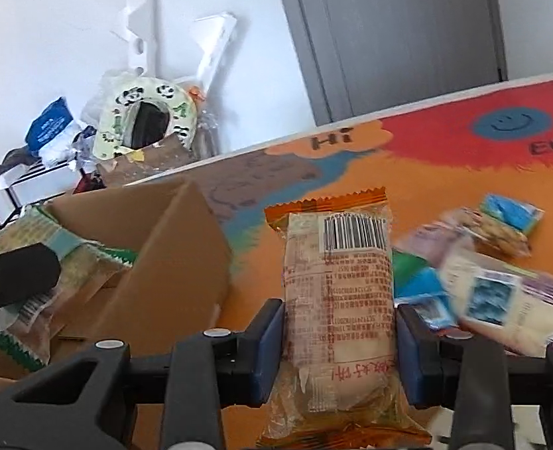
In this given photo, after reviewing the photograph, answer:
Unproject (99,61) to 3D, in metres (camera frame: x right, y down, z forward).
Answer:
(-0.776, -0.684, 1.959)

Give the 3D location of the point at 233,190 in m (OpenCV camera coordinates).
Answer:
(-0.050, -0.039, 0.564)

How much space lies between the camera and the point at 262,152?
63.2 cm

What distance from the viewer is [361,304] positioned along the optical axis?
0.407 ft

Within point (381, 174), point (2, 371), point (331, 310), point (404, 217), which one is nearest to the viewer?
point (331, 310)

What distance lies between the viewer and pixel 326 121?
6.791 feet

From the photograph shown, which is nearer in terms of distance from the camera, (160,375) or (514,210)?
(160,375)

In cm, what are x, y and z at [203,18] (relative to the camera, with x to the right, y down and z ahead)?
(-30.5, -81.3, 184.3)

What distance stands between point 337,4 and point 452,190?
1.626 metres

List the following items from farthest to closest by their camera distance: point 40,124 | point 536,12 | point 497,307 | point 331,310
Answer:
point 40,124, point 536,12, point 497,307, point 331,310

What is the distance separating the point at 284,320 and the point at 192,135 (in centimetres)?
174.7

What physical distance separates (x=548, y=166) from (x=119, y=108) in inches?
62.06

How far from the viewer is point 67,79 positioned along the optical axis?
78.90 inches

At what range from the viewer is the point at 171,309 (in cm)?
29.8

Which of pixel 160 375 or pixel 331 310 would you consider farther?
pixel 331 310

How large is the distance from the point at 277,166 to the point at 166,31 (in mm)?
1551

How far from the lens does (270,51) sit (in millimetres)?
1919

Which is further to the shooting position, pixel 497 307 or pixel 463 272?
pixel 463 272

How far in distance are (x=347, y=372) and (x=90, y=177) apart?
82.41 inches

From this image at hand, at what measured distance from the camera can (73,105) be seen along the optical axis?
2.072 metres

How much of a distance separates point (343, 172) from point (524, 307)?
302 mm

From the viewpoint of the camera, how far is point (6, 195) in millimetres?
2232

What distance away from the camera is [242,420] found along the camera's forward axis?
10.99 inches
